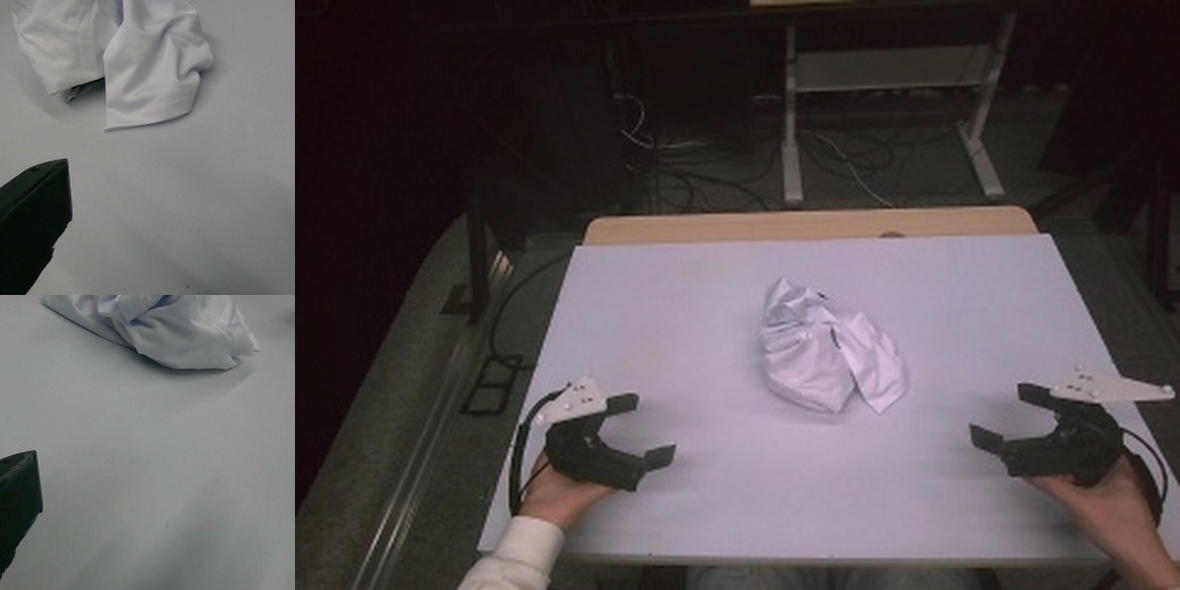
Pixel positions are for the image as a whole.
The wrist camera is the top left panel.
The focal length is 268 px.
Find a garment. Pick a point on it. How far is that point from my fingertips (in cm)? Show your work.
Where the fingertips would meet: pixel (195, 163), depth: about 11.2 cm
Garment: pixel (117, 56), depth: about 21.3 cm
Ahead = object depth - fingertip depth = 21.3 - 11.2 = 10.1 cm
Right of the fingertips: about -5.4 cm
Down from the fingertips: about -7.9 cm
Distance = sqrt(ahead^2 + right^2 + down^2) = sqrt(10.1^2 + (-5.4)^2 + (-7.9)^2) = 13.9 cm
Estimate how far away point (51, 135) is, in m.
0.22
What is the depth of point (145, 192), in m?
0.17
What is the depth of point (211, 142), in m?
0.19
